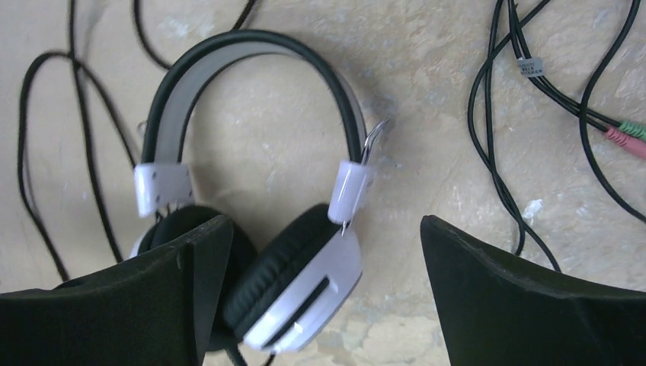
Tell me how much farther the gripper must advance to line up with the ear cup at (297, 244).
0.7 centimetres
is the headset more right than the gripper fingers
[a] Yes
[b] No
b
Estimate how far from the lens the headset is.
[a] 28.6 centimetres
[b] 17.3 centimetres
b
